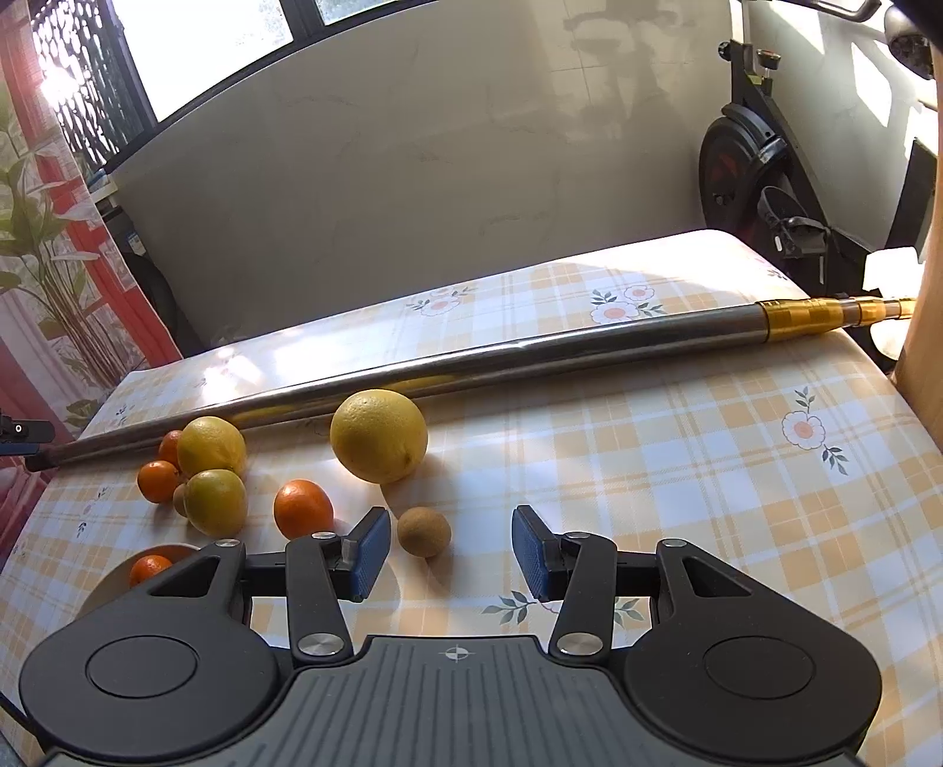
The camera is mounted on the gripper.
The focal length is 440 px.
How far does the camera sit from the long steel pole seen at x=767, y=320 in cm? Just the number.
24.1
distance from camera to the large yellow citrus seen at x=214, y=496 in cm? Just the number.
25.3
Estimate how far from the lens the small brown kiwi seen at x=424, y=534 is. Answer in cm. Just the number.
21.1
